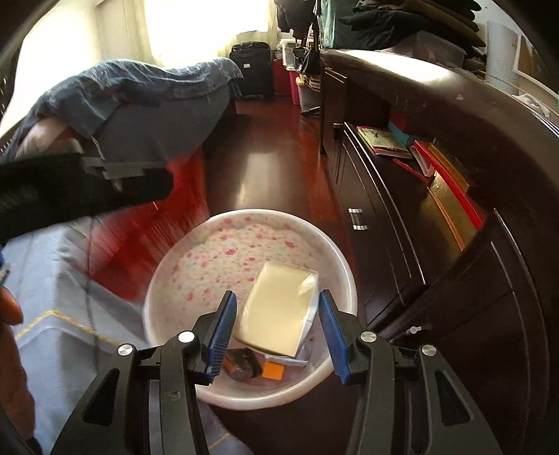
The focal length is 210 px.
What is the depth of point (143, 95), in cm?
46.6
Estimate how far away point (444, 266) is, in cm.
26.4
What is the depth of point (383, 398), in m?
0.044
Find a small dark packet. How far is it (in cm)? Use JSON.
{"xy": [241, 362], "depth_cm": 31.6}
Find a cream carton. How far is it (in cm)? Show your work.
Pixel: (279, 311)
Opposite edges: (248, 296), (312, 324)
Apparent size = √((312 - 248)² + (324 - 296)²) = 70 px
Actual size ≈ 3.8 cm
Depth = focal length · actual size / apparent size = 210 · 3.8 / 70 = 11.4 cm
